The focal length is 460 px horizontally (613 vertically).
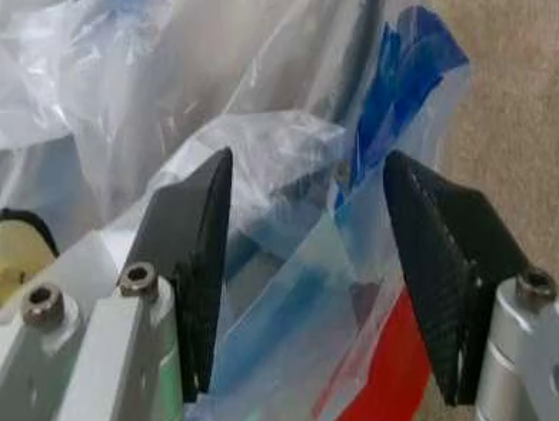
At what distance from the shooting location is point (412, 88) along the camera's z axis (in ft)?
0.52

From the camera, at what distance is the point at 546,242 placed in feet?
1.43

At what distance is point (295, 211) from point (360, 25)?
0.06 metres

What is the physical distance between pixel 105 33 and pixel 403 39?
15.4 cm

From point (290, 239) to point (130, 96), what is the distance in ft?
0.40

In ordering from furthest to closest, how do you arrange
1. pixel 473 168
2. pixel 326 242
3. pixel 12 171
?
pixel 473 168 > pixel 12 171 > pixel 326 242

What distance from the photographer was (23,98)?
22.1 centimetres

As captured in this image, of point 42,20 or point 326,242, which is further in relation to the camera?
point 42,20

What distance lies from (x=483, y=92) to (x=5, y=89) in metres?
0.51

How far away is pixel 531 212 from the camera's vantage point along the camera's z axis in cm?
45.8

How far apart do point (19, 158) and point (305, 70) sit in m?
0.14

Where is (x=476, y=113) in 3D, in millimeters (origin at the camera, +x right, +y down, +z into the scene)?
(232, -85, 545)

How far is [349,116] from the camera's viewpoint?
16.1cm

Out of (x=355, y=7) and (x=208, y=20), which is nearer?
(x=355, y=7)

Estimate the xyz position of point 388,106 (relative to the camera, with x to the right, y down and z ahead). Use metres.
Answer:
(0.039, -0.027, 0.164)

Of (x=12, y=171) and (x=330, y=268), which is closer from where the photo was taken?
(x=330, y=268)

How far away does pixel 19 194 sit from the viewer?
216 millimetres

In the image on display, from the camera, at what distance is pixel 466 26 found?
2.023ft

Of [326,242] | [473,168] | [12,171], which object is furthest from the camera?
[473,168]

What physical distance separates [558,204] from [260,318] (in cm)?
41.6

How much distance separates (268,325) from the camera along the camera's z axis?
0.460 ft

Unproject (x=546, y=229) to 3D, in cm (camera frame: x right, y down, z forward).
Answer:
(25.3, 1.4, 44.2)

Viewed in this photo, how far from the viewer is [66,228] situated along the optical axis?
9.00 inches
